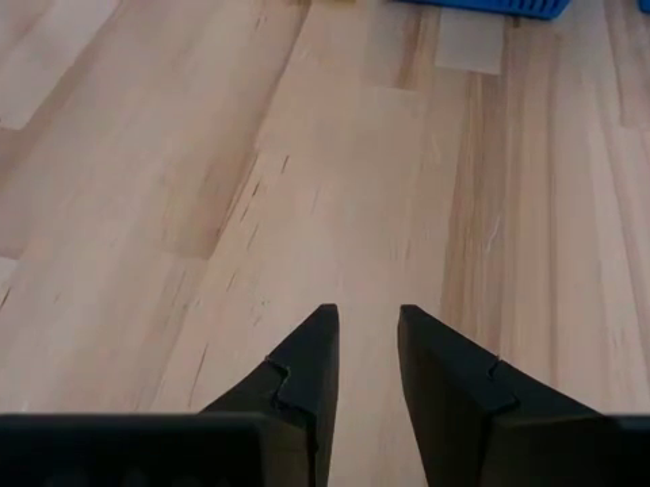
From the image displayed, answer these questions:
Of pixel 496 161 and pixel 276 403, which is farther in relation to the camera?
pixel 496 161

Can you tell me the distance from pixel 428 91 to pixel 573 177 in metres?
0.097

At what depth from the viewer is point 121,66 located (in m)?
0.285

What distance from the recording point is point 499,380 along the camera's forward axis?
0.226ft

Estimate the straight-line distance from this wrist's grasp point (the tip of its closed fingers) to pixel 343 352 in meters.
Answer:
0.084

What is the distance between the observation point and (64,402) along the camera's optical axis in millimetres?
180

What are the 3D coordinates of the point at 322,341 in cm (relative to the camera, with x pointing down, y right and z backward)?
(1.8, 0.0, -8.3)

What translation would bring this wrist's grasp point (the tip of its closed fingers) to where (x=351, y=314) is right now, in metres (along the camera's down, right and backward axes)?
(0.013, 0.000, -0.088)

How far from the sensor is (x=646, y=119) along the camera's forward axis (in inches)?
9.98

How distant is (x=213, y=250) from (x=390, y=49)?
0.587ft

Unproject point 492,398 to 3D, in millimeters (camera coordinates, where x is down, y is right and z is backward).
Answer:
(23, 24, -64)

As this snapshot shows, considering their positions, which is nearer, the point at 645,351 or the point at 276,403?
the point at 276,403

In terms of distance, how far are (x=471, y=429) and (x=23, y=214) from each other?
244mm

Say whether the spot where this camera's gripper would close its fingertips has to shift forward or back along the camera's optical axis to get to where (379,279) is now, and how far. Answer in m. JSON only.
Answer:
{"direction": "forward", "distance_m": 0.096}

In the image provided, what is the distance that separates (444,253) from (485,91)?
120mm

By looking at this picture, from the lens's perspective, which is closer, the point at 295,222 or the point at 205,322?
the point at 205,322

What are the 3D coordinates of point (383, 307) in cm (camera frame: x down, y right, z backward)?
(2.9, 2.7, -19.8)

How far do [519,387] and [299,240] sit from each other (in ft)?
0.517

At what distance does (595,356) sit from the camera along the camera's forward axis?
0.606 ft

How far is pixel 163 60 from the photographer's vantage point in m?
0.287

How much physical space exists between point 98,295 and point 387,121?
0.585 ft

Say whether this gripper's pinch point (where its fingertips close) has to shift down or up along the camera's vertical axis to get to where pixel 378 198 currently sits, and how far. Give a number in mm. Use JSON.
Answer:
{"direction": "up", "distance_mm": 43}

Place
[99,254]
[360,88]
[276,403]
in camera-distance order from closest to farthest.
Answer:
[276,403], [99,254], [360,88]

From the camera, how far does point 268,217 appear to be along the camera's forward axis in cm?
22.4

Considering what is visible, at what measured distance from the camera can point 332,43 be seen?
11.50 inches

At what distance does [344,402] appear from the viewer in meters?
0.178

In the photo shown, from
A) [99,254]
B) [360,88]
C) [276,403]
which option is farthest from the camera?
[360,88]
